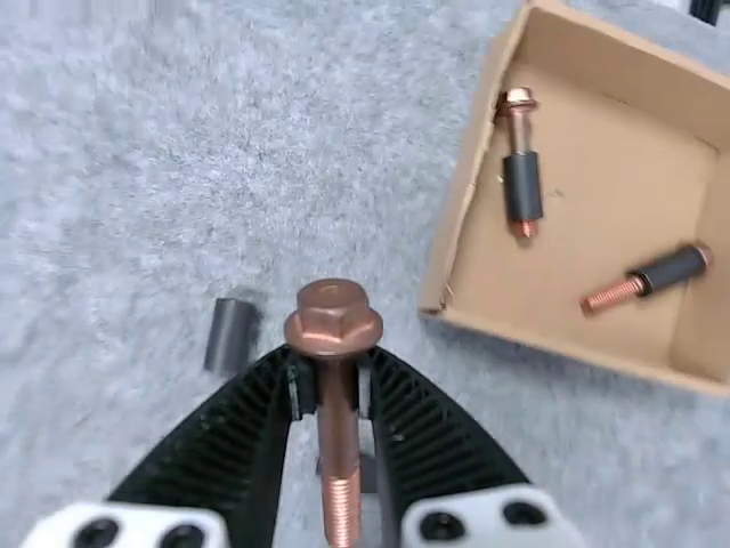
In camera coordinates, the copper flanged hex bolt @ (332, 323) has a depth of 11.9 cm.
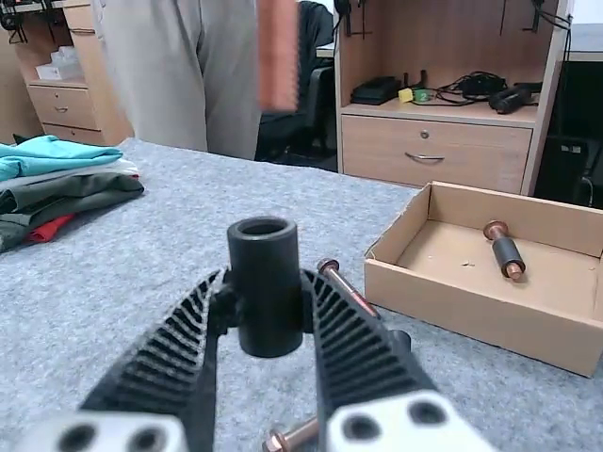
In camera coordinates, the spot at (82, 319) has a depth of 33.2 cm.
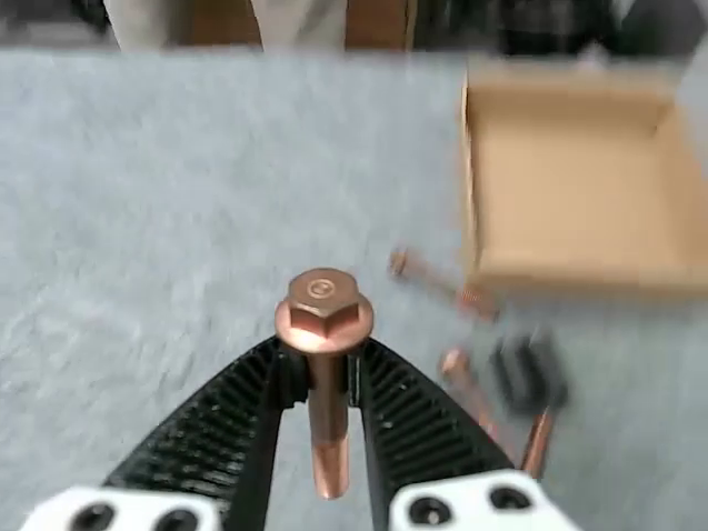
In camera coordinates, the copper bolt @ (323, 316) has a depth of 11.0 cm.
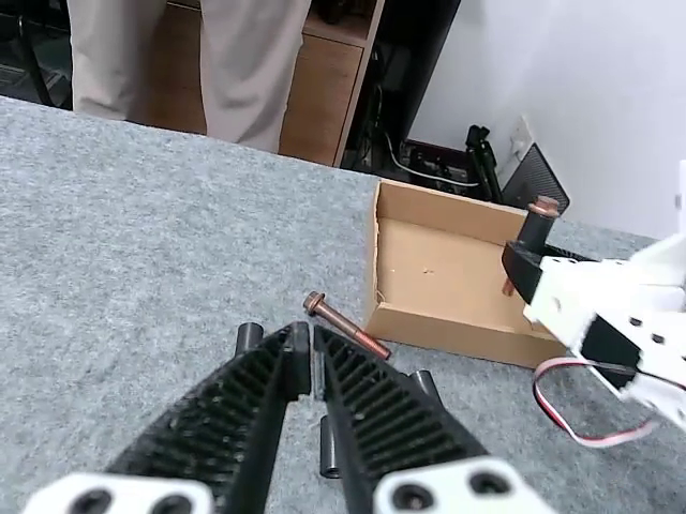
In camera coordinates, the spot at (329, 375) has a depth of 11.4 cm.
